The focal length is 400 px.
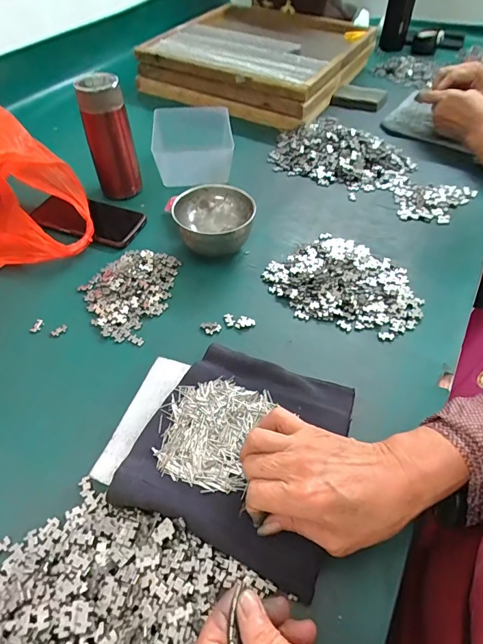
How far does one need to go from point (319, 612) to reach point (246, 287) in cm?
34.6

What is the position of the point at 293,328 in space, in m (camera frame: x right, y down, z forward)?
(0.061, 0.007, 0.476)

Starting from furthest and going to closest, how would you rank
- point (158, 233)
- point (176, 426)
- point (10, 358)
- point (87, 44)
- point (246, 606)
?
point (87, 44) → point (158, 233) → point (10, 358) → point (176, 426) → point (246, 606)

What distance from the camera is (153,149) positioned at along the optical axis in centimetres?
67.3

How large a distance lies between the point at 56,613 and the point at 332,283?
1.357 ft

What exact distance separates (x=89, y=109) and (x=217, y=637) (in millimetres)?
582

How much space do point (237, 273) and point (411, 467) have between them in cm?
32.3

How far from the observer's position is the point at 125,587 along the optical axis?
0.963 feet

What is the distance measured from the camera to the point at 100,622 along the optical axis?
283 millimetres

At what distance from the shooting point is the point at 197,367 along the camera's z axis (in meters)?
0.42

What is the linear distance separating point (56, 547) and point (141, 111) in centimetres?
76.7

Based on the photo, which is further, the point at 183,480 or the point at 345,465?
the point at 183,480

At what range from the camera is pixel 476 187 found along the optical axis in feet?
2.07

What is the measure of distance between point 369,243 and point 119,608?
0.50 m

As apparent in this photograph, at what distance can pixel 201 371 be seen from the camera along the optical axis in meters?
0.42

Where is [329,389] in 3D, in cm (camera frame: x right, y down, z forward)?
(9.0, 7.0, 41.2)

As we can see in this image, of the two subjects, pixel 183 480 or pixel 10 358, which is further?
pixel 10 358

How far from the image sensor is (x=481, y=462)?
29.1 centimetres

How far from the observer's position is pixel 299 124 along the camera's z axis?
741 millimetres

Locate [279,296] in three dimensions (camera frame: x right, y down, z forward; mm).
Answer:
(47, -32, 501)

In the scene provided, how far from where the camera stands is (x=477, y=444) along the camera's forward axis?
0.29 meters

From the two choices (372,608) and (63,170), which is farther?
(63,170)

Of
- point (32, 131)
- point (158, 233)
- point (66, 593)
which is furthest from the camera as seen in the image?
point (32, 131)
